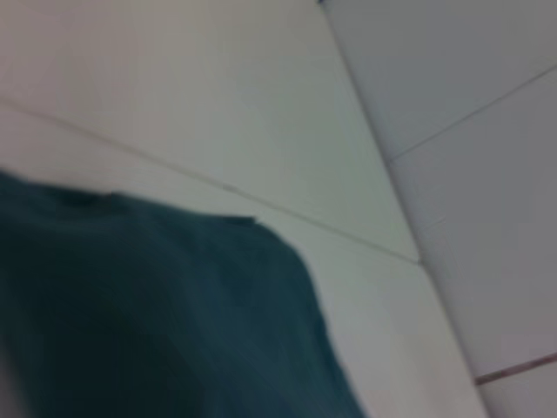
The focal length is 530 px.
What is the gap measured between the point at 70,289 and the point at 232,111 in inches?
13.43

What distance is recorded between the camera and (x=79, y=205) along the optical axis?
1.058ft

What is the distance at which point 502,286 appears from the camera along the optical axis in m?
0.77

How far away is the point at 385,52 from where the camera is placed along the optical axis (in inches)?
37.71

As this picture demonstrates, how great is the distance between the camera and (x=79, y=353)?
0.804 ft

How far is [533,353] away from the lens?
0.73 metres

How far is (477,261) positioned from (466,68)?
0.31 metres

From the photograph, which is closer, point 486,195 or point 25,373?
point 25,373

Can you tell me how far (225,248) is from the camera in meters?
0.42

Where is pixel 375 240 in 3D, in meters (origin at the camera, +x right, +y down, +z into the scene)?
(0.138, 0.038, 0.714)

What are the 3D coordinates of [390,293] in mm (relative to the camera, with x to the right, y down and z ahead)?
(148, 101, 669)

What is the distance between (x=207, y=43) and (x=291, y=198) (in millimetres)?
196

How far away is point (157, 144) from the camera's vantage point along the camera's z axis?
425 millimetres

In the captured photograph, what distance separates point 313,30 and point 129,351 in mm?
811

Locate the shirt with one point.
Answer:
[148, 313]

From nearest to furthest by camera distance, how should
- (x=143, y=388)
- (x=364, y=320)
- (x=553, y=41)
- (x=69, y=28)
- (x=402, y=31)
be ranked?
(x=143, y=388) → (x=69, y=28) → (x=364, y=320) → (x=553, y=41) → (x=402, y=31)

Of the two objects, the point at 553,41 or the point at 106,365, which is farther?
the point at 553,41

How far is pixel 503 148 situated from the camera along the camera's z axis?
2.619 feet
